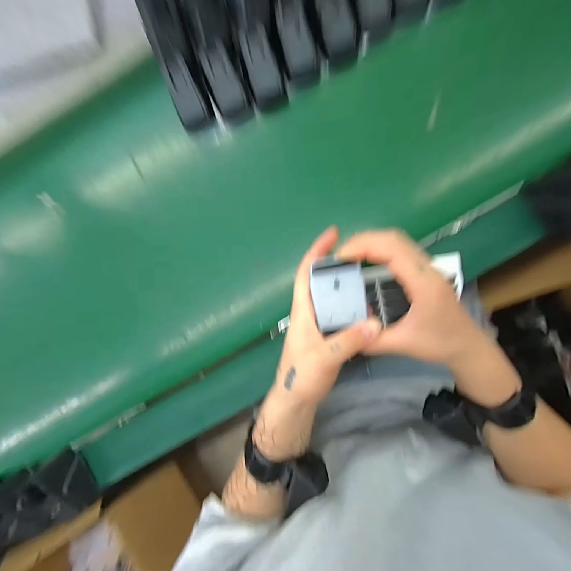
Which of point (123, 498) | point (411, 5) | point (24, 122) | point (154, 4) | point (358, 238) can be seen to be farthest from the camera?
point (123, 498)

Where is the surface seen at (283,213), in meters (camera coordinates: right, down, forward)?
(-0.006, -0.220, 0.834)

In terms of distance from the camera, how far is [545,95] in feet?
1.989

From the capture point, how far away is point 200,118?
13.10 inches

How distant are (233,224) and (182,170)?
191mm

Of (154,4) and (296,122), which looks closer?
(154,4)

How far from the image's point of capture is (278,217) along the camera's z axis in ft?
2.740

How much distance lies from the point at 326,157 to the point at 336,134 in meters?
0.063

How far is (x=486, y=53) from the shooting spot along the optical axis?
0.544m

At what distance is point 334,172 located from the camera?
778mm

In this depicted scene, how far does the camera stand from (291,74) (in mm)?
322

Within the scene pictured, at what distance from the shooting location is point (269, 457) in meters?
0.280

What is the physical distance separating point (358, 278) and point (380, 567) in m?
0.206

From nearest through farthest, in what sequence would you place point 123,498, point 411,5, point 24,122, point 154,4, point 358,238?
1. point 358,238
2. point 154,4
3. point 411,5
4. point 24,122
5. point 123,498

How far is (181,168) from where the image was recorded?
672 mm

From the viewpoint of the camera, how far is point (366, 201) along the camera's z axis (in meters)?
0.778

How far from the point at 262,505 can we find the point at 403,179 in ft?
2.458

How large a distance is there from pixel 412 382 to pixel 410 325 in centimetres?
22.4

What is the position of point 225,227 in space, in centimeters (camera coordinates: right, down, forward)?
(-17.4, -16.6, 78.9)

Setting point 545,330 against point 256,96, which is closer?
point 256,96

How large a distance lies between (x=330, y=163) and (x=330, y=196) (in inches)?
3.62

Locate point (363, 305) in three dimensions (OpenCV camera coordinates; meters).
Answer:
(0.067, 0.017, 0.237)

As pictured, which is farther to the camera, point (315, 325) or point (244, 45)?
point (244, 45)
